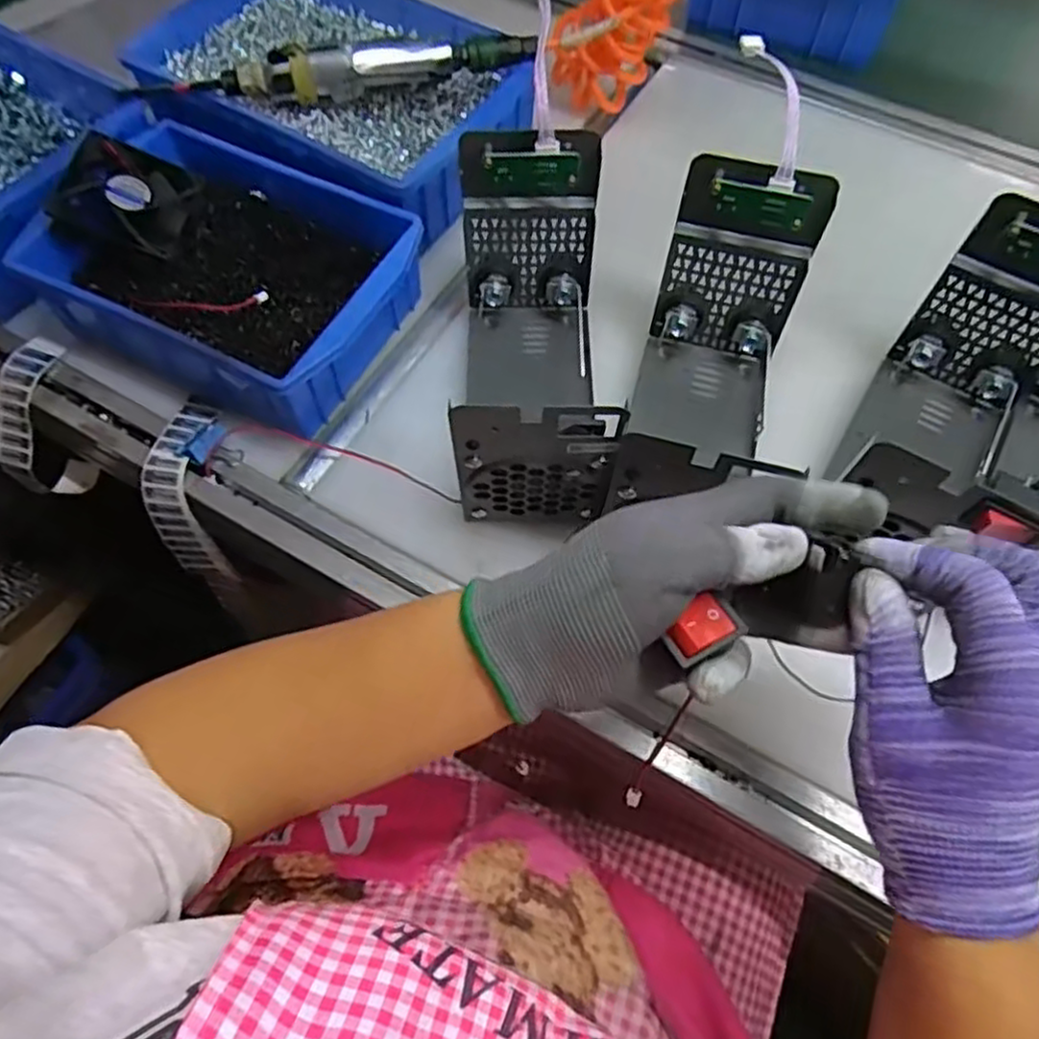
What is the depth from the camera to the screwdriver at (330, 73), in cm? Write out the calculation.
Edges: (145, 86), (512, 65)
Real span parallel to the image plane ~ 29.5 cm
Span in the image = sqrt((512 - 145)**2 + (86 - 65)**2) = 368 px
Focal length ~ 720 px
Depth = focal length * real span / span in the image = 720 * 29.5 / 368 = 57.7 cm
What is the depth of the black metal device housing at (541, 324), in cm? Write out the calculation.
Edges: (534, 130), (531, 521)
Real span parallel to the image plane ~ 26.0 cm
Span in the image = sqrt((534 - 531)**2 + (521 - 130)**2) = 391 px
Depth = focal length * real span / span in the image = 720 * 26.0 / 391 = 47.9 cm
